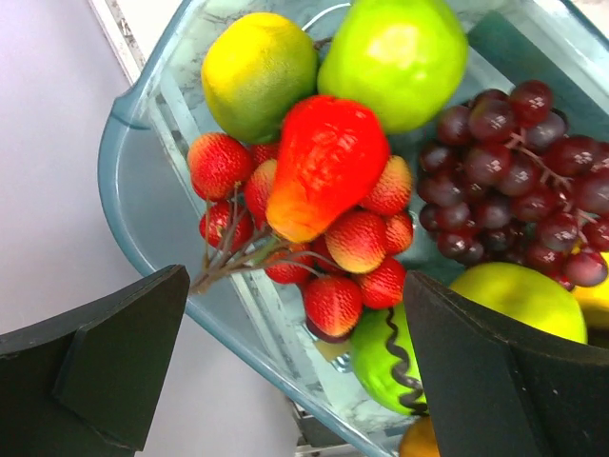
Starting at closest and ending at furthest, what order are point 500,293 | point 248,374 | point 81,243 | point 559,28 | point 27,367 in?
1. point 27,367
2. point 559,28
3. point 500,293
4. point 81,243
5. point 248,374

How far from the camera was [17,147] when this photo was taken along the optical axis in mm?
205

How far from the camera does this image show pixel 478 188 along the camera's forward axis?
20.2 cm

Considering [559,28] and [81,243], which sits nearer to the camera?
[559,28]

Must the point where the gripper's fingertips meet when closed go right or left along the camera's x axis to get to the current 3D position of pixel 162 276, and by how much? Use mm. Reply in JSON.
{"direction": "left", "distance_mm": 43}

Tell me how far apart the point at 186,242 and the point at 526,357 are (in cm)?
22.4

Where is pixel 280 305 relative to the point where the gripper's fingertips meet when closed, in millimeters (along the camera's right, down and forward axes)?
(-18, 47, 194)

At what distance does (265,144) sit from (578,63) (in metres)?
0.16

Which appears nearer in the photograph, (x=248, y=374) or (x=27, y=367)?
(x=27, y=367)

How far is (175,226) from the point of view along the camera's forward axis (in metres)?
0.25

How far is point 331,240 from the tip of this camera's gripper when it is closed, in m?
0.08

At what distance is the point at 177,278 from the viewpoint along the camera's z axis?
13.7 cm

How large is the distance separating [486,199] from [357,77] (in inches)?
3.92

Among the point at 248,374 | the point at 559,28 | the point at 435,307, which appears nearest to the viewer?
the point at 435,307

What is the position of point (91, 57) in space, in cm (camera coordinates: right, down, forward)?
(-16.3, -13.3, 27.9)

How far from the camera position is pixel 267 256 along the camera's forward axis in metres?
0.24

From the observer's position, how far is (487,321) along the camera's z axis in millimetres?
91

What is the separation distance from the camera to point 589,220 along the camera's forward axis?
0.646ft

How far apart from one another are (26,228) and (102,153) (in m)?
0.06

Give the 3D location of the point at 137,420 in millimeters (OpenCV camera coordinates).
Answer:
(-49, 54, 107)

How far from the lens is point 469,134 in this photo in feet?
0.62

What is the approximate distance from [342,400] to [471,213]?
222mm

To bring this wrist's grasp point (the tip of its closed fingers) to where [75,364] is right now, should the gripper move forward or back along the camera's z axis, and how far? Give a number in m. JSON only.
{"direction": "back", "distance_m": 0.071}

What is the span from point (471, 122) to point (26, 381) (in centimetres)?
19.2

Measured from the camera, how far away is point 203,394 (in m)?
0.29

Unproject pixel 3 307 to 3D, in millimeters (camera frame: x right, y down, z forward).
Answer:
(-143, 35, 174)
